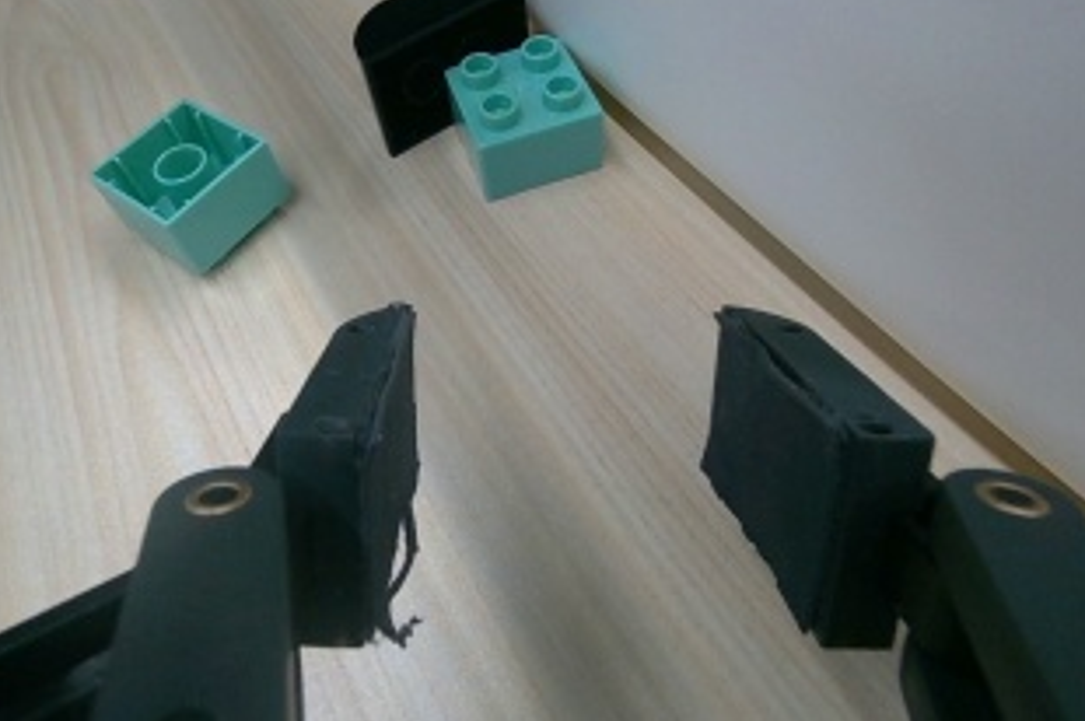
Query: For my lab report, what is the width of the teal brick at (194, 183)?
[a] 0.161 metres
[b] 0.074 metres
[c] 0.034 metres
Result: [c] 0.034 metres
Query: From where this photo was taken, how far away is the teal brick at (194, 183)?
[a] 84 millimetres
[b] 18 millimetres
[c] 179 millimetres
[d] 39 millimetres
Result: [c] 179 millimetres
